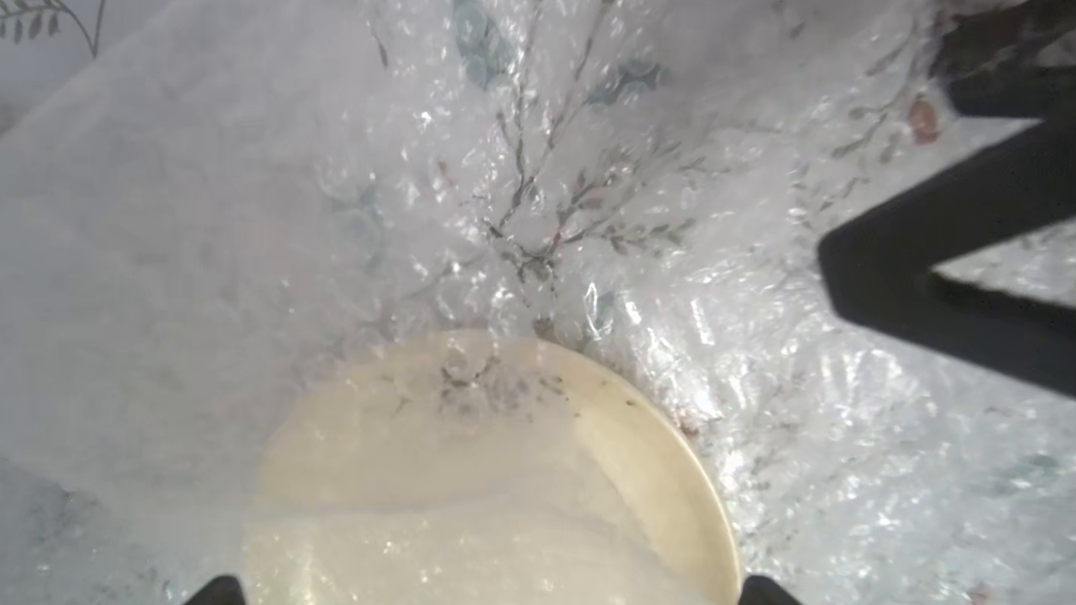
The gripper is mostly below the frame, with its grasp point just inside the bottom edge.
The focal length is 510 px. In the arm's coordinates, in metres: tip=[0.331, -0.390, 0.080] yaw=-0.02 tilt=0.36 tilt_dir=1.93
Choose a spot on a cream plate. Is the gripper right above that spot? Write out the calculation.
Cream plate: pixel (500, 461)
Spot straight below the gripper: (531, 451)
Gap right in the image ≈ -0.010 m
Gap up in the image ≈ -0.003 m
Image right, in the arm's axes = (cos(yaw), sin(yaw)) = (cos(-0.02), sin(-0.02)) = (1.000, -0.020)
Image up, in the arm's axes = (-sin(yaw), cos(yaw)) = (0.020, 1.000)
Move = gap right · image right + gap up · image up = -0.010 · (1.000, -0.020) + (-0.003) · (0.020, 1.000) = (-0.010, -0.003) m
New position = tip + move = (0.331, -0.390) + (-0.010, -0.003) = (0.321, -0.393) m
Distance to move = √((-0.010)² + (-0.003)²) = 0.010 m
Lined up (within 0.02 m)? 0.010 < 0.02, so yes
